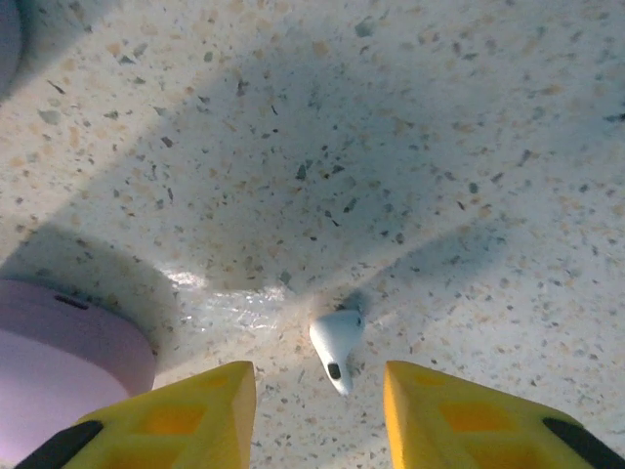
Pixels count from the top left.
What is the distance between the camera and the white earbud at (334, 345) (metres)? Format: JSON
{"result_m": 0.108}
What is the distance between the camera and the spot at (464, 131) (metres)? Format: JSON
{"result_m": 0.100}
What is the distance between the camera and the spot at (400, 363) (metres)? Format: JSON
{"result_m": 0.086}
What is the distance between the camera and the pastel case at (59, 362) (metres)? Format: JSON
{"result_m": 0.087}
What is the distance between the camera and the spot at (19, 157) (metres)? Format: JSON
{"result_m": 0.094}
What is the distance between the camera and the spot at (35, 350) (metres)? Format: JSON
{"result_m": 0.086}
